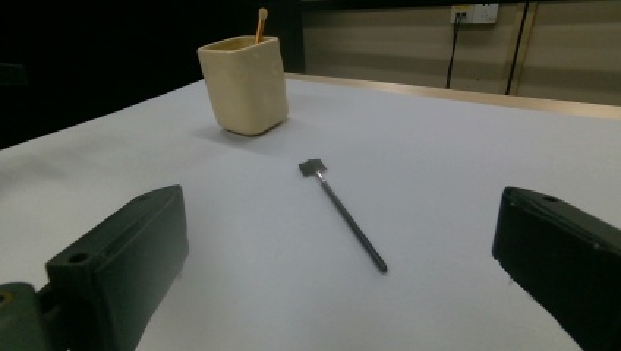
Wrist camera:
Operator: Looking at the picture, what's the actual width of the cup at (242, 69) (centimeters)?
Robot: roughly 9.8 cm
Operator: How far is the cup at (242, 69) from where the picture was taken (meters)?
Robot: Maybe 0.366 m.
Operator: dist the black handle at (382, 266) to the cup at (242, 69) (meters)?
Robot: The distance is about 0.271 m.
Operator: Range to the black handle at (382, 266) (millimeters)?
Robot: Depth: 215 mm.
